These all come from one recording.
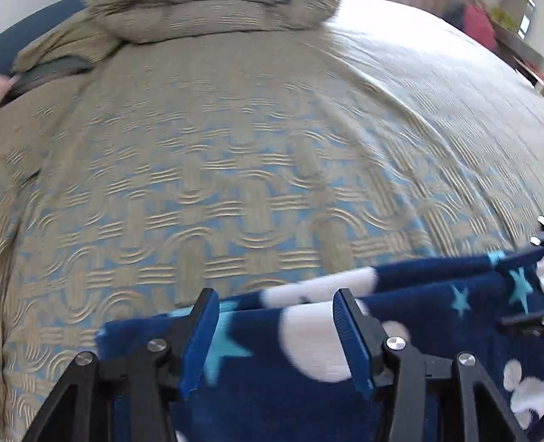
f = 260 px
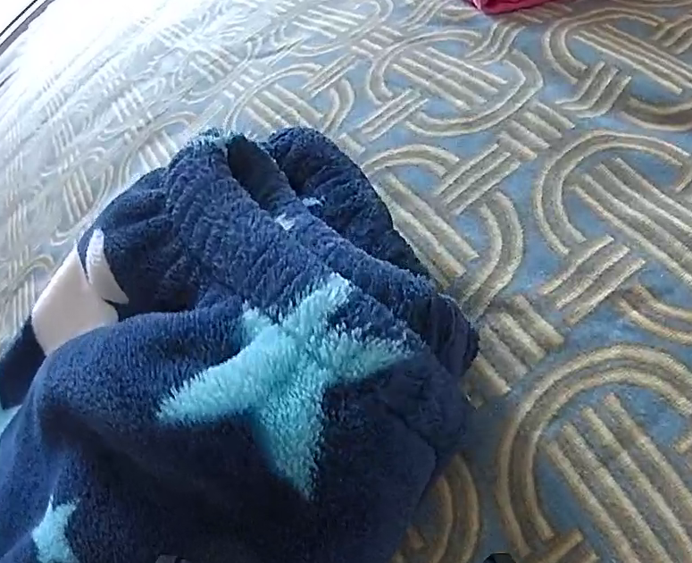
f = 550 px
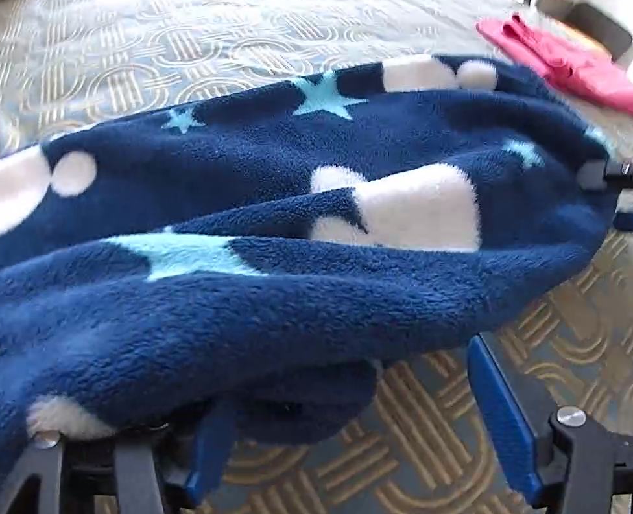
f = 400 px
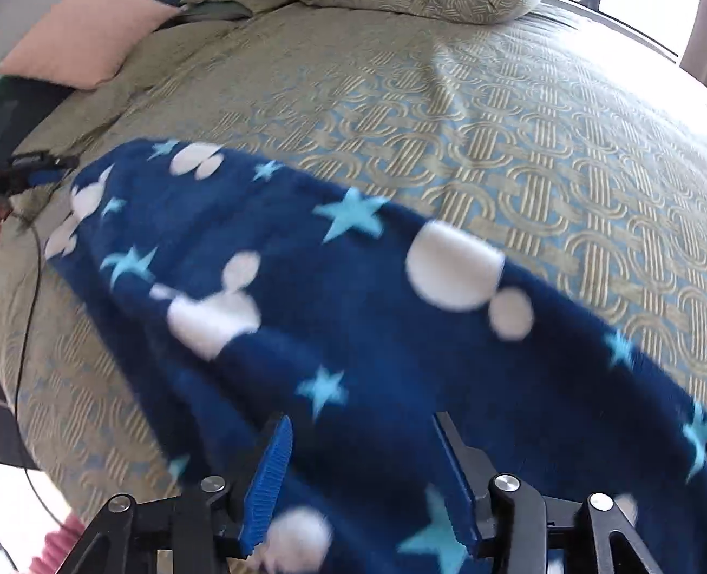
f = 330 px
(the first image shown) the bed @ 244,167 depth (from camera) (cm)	28.3
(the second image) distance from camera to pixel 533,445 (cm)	13.8
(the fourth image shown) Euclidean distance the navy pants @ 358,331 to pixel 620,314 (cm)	20.4
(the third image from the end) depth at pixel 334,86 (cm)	27.4
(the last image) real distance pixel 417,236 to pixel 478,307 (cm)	5.8
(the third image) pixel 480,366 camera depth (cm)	9.6
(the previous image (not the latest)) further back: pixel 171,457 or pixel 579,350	pixel 579,350
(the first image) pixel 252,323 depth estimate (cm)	16.7
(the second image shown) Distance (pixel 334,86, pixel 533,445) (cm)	20.6
